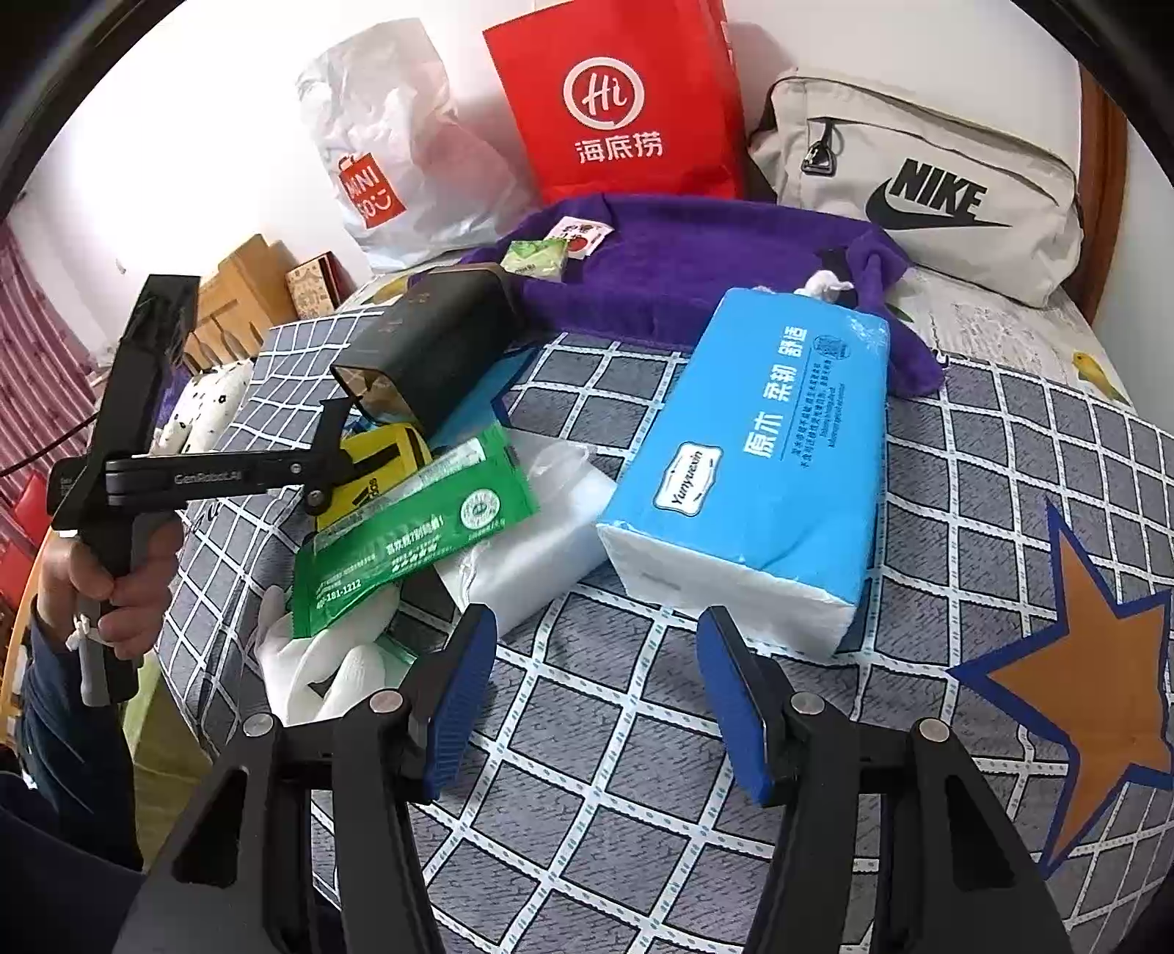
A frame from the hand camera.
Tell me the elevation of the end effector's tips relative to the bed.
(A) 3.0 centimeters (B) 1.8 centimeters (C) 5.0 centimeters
C
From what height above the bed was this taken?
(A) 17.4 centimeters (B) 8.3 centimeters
A
